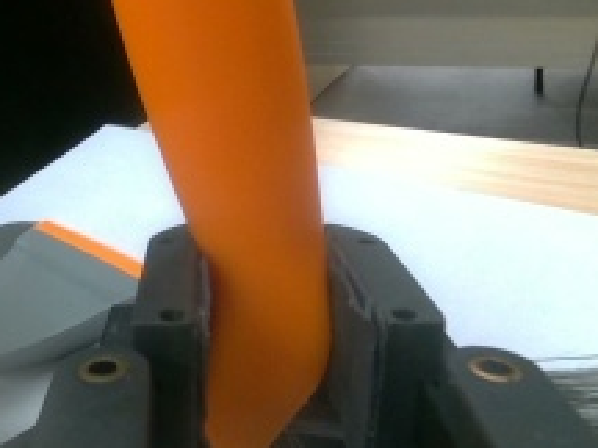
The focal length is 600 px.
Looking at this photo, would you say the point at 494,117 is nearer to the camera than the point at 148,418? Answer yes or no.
no
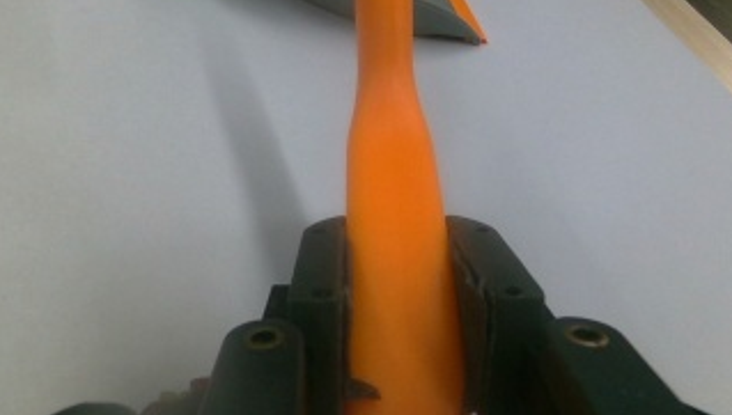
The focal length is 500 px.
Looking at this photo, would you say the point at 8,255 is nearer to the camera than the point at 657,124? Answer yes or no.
yes
